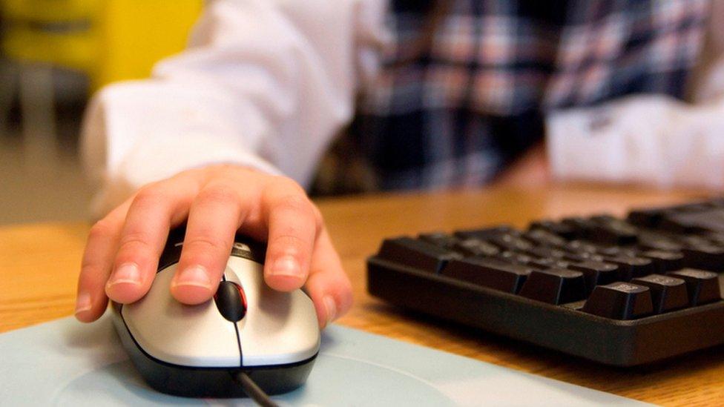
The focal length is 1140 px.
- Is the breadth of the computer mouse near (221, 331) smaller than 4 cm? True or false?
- False.
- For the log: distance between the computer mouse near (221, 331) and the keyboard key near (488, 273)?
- About 10.1 cm.
